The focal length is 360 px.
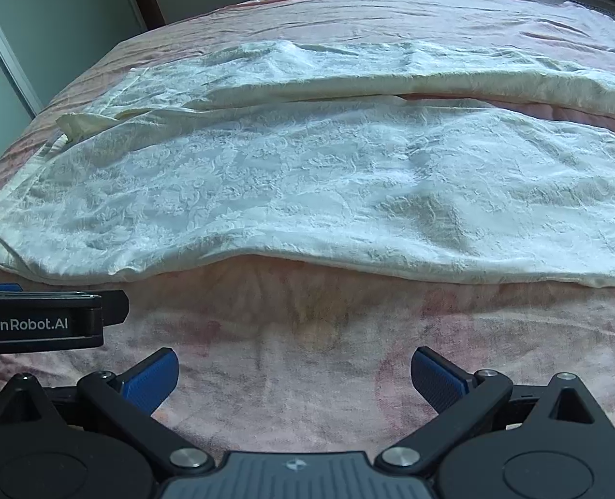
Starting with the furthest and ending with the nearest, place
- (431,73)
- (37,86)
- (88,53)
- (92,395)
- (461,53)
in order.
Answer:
1. (88,53)
2. (37,86)
3. (461,53)
4. (431,73)
5. (92,395)

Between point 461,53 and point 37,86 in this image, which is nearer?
point 461,53

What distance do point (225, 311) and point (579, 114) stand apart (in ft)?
0.848

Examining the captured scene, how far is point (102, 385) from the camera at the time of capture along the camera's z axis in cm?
7.3

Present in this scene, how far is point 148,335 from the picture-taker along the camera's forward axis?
0.135m

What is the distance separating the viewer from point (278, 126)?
210 millimetres

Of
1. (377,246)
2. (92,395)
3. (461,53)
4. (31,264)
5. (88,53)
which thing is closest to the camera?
(92,395)

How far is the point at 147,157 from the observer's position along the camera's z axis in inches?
8.68

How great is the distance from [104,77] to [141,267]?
550 mm

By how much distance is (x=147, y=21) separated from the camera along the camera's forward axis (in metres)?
1.242

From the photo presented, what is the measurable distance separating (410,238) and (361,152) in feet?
0.223

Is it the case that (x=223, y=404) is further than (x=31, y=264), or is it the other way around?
(x=31, y=264)

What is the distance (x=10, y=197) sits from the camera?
23.2 cm

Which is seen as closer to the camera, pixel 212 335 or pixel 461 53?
pixel 212 335

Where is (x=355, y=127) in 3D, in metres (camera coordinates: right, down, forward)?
(0.027, -0.070, 0.196)

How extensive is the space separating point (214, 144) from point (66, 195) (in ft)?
0.396

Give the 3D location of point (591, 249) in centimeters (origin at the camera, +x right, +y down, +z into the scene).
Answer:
(11.9, -0.2, 11.8)

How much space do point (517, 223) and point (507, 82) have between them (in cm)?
12.6

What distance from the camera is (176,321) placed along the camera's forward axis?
13.5 cm

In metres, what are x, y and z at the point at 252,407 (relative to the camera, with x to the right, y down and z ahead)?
(-0.018, 0.051, 0.109)

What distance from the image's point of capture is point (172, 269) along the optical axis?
0.131 m

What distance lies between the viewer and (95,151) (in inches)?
9.16

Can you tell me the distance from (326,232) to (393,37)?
0.922ft
